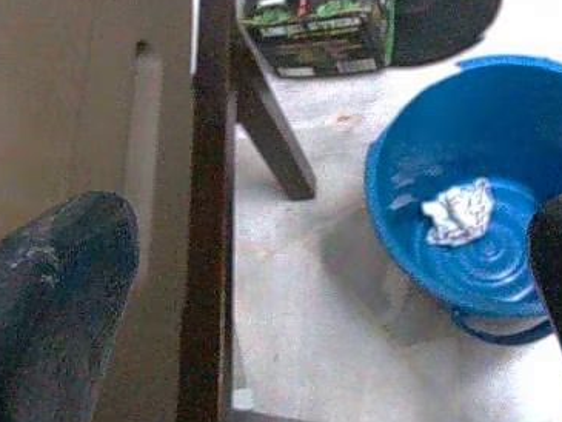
- lens-to-point at <356, 273> distance: 32.9 in.
- depth of the point at <367, 379>: 30.9 in.
- the point at <328, 19> camera distance: 32.0 in.
